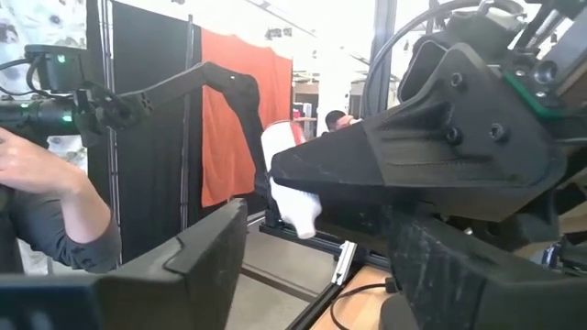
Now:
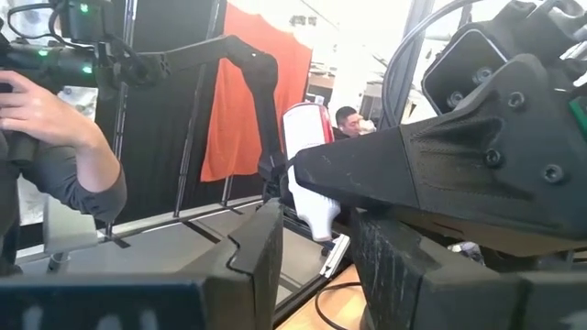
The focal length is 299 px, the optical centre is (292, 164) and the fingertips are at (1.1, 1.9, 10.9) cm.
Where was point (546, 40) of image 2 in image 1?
[489, 37]
